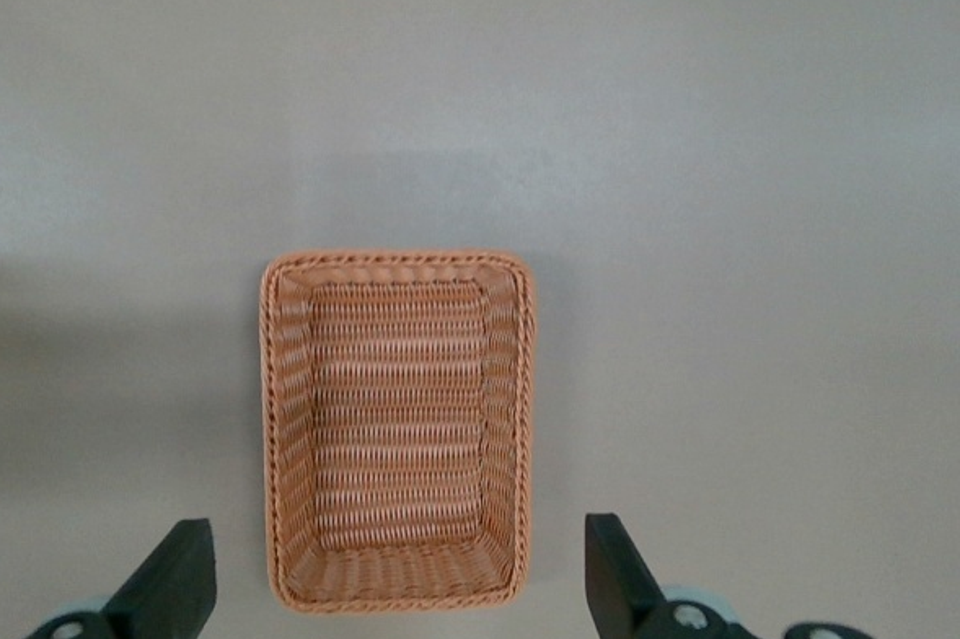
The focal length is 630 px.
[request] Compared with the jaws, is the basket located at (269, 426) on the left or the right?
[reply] left
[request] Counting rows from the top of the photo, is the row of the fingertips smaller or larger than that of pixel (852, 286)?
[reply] larger
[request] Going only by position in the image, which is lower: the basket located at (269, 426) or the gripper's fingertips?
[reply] the gripper's fingertips
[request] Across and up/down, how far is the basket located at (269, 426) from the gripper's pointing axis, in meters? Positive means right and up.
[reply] [-0.141, -0.103]
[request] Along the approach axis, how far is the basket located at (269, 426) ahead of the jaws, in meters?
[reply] 0.397
